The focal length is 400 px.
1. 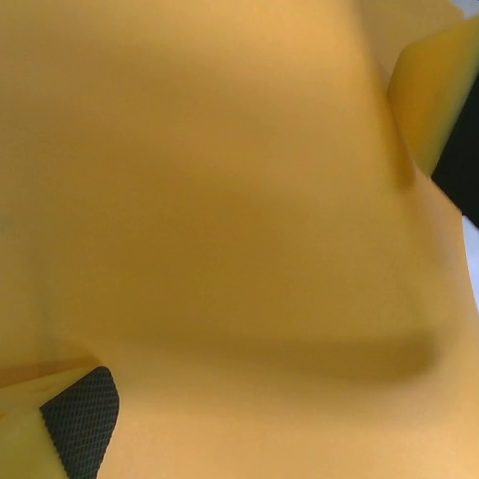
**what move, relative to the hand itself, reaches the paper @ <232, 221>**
Travel 21 mm left, 27 mm up and 36 mm forward.

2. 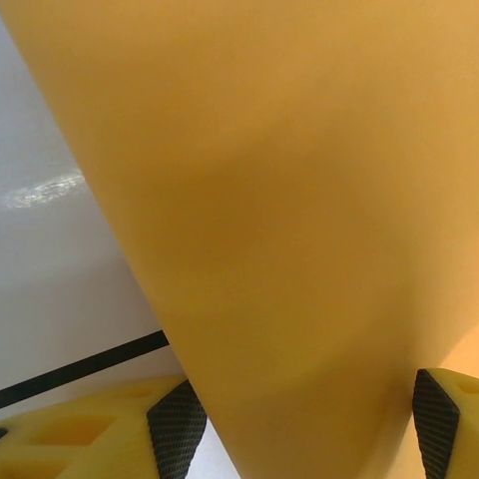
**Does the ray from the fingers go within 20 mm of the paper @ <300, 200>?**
no

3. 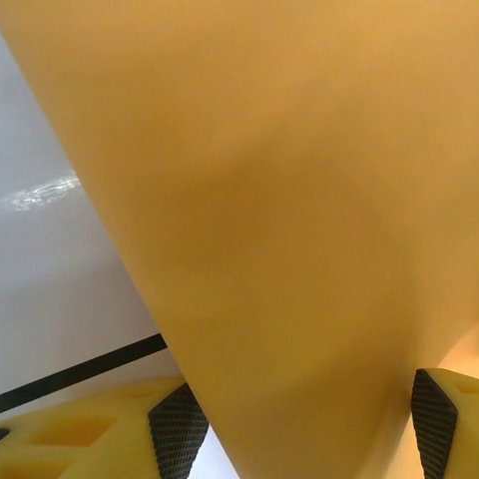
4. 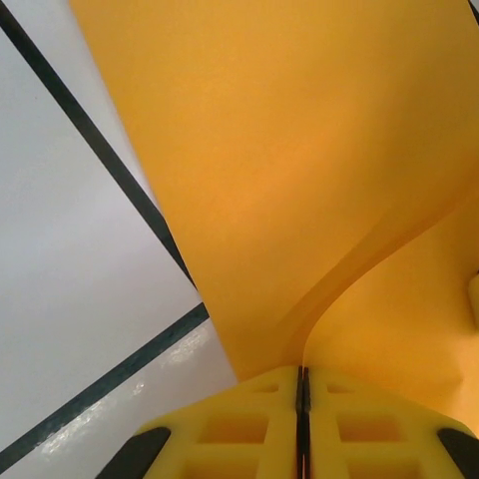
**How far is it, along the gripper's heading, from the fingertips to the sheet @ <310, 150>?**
29 mm.

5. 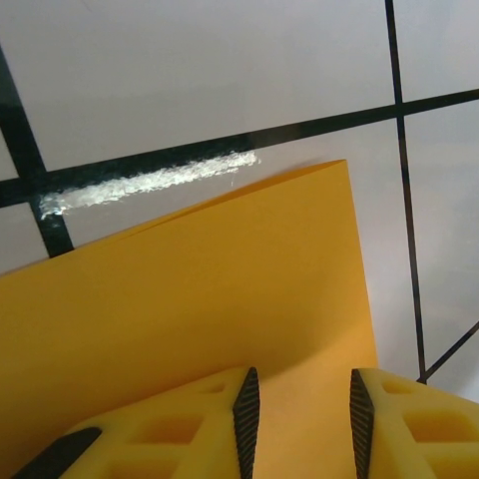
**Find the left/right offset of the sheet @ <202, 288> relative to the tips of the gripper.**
22 mm left, approximately.

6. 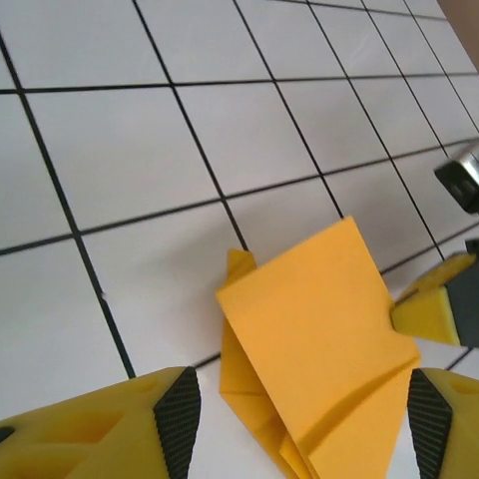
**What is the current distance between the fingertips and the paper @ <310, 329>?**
approx 135 mm

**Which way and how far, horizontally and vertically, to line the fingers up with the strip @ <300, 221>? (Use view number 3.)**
The offset is 1 mm left and 41 mm up.

